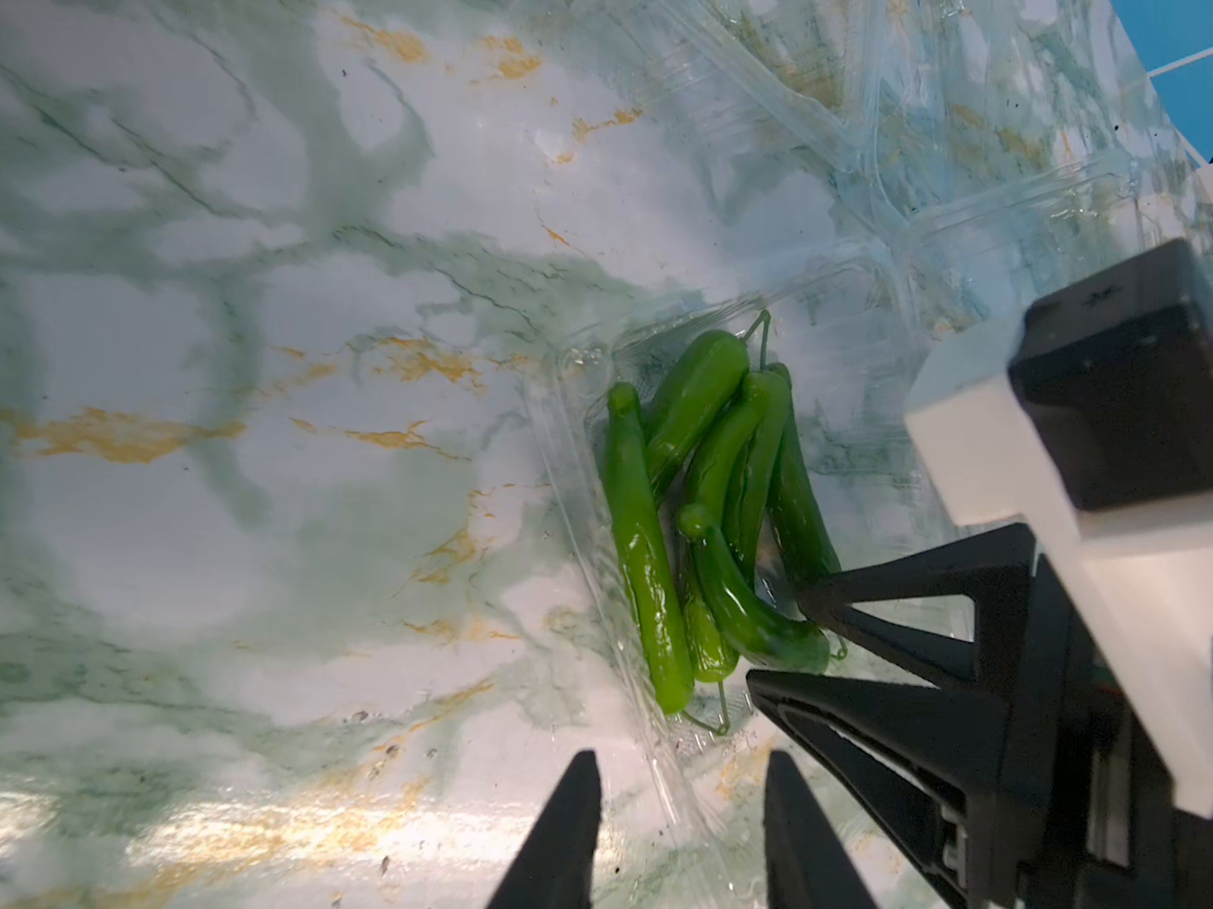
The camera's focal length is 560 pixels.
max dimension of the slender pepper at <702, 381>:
0.051 m
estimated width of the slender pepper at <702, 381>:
0.021 m
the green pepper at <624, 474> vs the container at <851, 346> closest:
the green pepper
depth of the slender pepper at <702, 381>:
0.191 m
